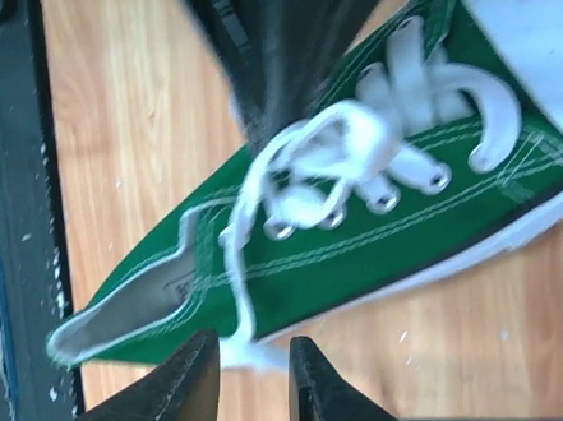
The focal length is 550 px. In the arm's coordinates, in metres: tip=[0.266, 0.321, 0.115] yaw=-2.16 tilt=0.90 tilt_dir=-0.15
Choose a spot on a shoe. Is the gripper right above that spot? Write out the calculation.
Shoe: at (503, 95)
Going straight down, the gripper lands at: (345, 311)
Gap right in the picture ≈ 0.056 m
Gap up in the picture ≈ 0.070 m
Picture right, in the arm's axes = (cos(yaw), sin(yaw)) = (cos(-2.16), sin(-2.16)) = (-0.556, -0.831)
Picture up, in the arm's axes = (-sin(yaw), cos(yaw)) = (0.831, -0.556)
Move = gap right × picture right + gap up × picture up = 0.056 × (-0.556, -0.831) + 0.070 × (0.831, -0.556) = (0.027, -0.085) m
Goal = tip + move = (0.266, 0.321) + (0.027, -0.085) = (0.293, 0.236) m
Length of the move = √(0.027² + (-0.085)²) = 0.089 m
Lined up (within 0.02 m)? 0.089 ≥ 0.02, so no
